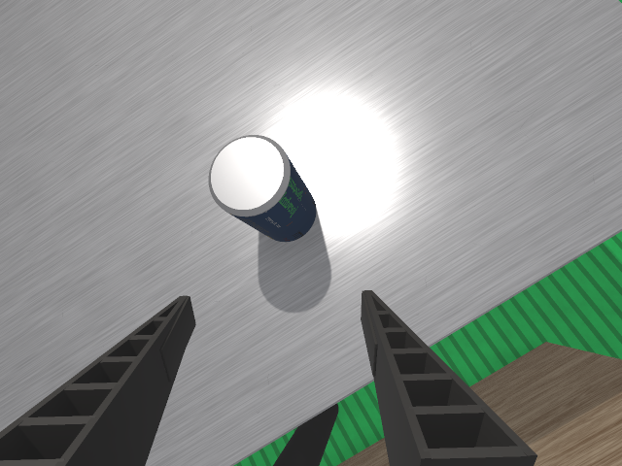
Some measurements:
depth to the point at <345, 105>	15 inches
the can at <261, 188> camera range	10 inches
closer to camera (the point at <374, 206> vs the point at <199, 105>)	the point at <374, 206>
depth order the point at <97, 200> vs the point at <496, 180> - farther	the point at <97, 200>
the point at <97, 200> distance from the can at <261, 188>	11 inches
